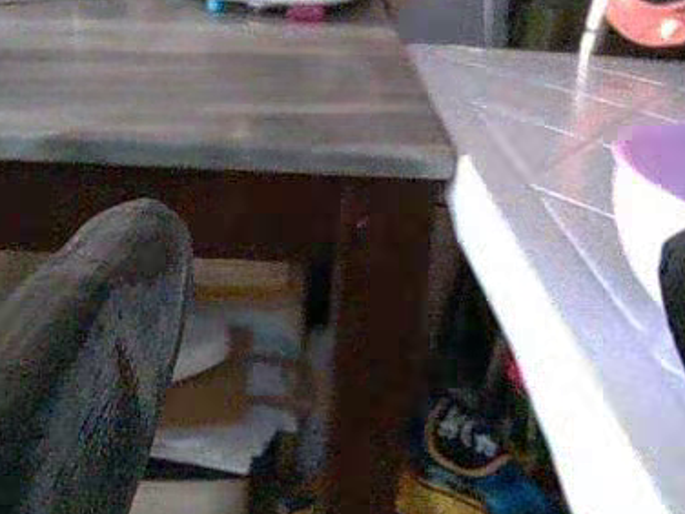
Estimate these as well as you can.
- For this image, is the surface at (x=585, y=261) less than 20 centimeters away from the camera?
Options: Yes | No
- No
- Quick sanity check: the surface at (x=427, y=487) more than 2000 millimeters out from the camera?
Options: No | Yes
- No
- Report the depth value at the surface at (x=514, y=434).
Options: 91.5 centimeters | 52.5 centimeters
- 91.5 centimeters
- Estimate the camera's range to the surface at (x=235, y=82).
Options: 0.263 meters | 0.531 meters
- 0.531 meters
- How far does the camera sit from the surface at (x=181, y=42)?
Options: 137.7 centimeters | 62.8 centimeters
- 62.8 centimeters
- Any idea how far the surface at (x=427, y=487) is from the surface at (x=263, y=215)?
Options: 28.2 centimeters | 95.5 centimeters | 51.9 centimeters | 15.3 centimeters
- 51.9 centimeters
